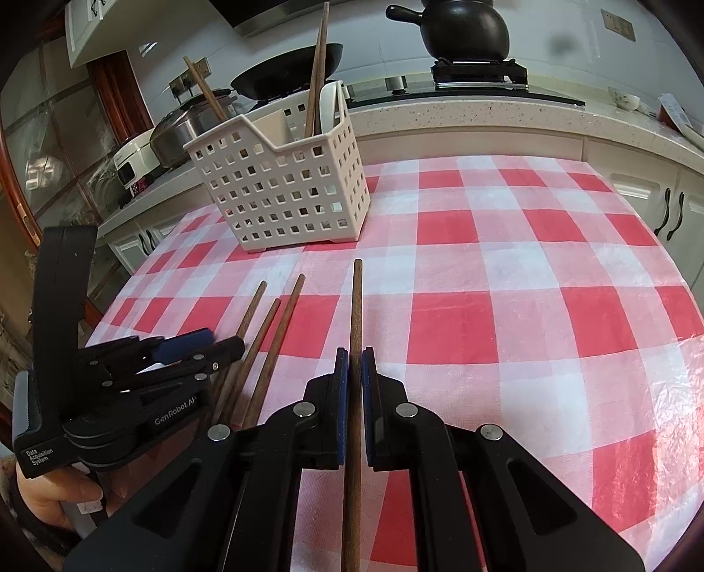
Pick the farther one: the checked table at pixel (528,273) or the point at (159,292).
point at (159,292)
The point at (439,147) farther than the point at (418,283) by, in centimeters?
15.5
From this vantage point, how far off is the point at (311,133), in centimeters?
22.7
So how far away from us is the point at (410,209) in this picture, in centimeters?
27.7
